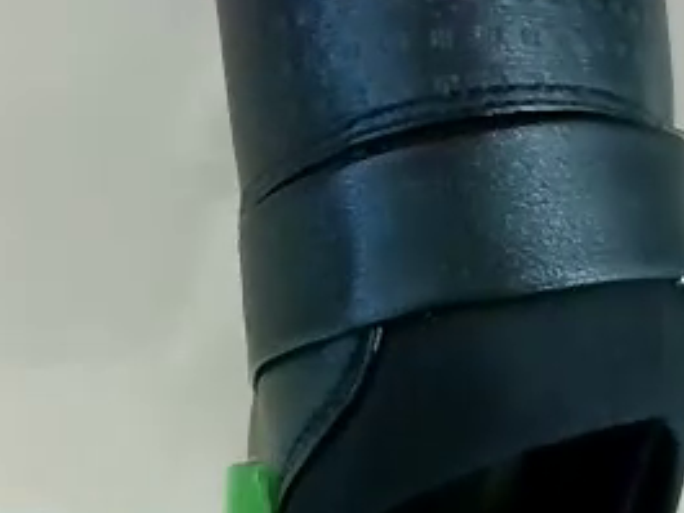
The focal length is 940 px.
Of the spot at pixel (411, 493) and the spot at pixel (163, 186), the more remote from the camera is the spot at pixel (163, 186).
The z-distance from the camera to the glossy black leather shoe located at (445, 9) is 4.5 inches.
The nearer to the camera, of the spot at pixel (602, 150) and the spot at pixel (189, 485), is the spot at pixel (602, 150).
